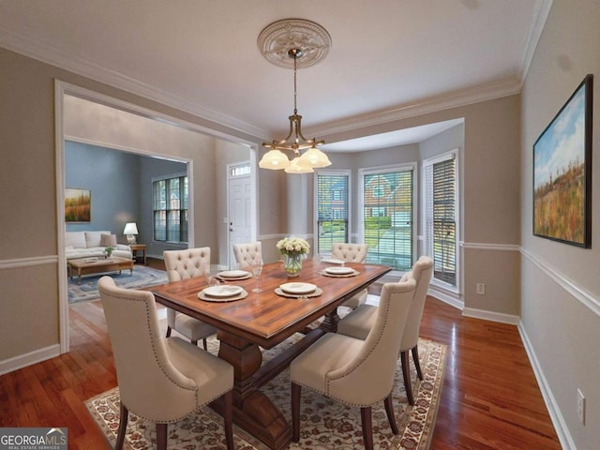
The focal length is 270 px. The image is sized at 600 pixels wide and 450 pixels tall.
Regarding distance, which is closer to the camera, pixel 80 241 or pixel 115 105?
pixel 115 105

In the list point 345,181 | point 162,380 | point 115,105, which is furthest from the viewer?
point 345,181

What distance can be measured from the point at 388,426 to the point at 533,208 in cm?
205

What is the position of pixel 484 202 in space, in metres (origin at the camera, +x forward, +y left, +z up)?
(3.21, -2.16, 0.27)

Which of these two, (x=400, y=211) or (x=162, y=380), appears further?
(x=400, y=211)

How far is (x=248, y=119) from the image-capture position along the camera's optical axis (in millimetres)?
4133

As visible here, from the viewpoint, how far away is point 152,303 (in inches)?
45.5

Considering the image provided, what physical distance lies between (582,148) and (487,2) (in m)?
1.33

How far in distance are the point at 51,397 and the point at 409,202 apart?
15.9 feet

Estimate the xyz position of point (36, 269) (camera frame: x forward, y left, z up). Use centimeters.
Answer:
(238, 229, -39)

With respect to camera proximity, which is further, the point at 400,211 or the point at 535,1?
the point at 400,211

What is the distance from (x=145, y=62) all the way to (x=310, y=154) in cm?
184

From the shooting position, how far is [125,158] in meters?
8.55

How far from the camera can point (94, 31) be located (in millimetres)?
2188

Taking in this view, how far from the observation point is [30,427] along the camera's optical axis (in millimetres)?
1608

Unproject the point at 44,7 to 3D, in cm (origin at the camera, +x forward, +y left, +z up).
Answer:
(195, 182, 155)

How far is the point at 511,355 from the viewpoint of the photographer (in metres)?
2.43

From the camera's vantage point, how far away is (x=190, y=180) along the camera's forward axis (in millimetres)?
6020

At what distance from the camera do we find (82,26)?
7.02 feet

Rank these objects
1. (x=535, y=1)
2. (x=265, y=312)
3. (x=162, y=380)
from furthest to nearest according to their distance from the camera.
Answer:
(x=535, y=1), (x=265, y=312), (x=162, y=380)

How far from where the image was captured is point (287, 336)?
4.28 ft

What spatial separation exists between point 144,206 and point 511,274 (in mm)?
9344

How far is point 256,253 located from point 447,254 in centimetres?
280
